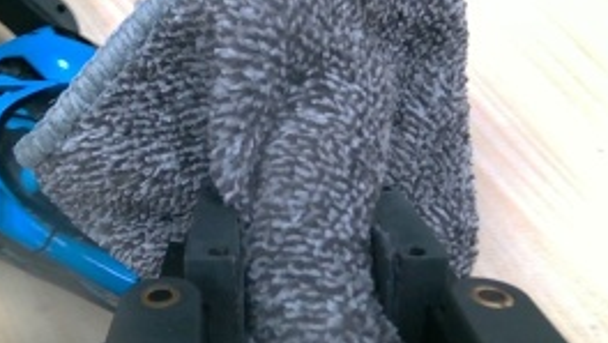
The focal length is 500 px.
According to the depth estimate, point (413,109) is 107 mm from the camera.
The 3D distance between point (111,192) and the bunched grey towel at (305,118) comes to 41 mm.
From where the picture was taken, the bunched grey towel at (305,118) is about 90 mm away.
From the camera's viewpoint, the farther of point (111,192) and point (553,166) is point (553,166).
